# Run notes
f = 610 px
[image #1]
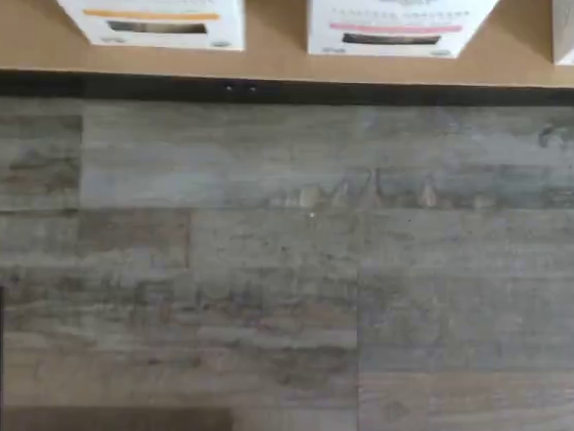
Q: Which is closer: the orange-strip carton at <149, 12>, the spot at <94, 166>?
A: orange-strip carton at <149, 12>
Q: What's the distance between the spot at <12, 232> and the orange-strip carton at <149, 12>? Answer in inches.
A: 9.6
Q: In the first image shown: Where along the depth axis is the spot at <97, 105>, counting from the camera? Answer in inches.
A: 22.3
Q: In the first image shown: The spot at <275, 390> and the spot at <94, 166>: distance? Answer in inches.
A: 10.0
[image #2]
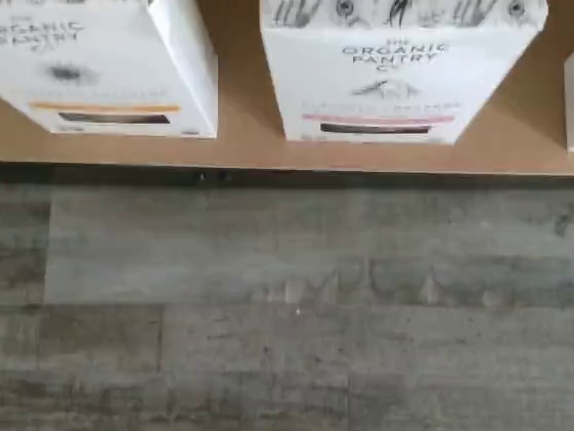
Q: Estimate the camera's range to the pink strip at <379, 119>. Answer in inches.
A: 14.9
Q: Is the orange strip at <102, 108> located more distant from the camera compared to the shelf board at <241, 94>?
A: Nope
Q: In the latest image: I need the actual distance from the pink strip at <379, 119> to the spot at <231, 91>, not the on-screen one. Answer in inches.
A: 5.0
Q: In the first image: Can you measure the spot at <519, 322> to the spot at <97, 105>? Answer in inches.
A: 16.7
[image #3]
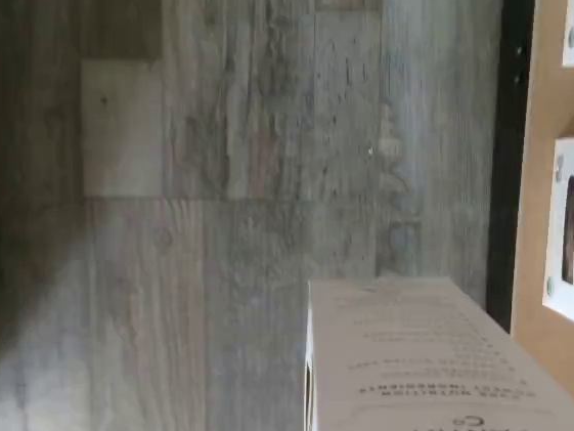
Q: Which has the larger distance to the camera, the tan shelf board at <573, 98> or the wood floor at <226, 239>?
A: wood floor
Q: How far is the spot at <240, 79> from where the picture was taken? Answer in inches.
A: 19.7
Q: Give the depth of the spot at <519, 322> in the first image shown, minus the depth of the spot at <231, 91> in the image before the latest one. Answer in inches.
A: 3.4
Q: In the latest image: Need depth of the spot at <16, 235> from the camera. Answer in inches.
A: 20.0
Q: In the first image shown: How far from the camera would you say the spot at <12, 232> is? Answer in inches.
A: 21.8
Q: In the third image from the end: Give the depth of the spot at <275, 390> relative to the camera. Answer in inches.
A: 21.0
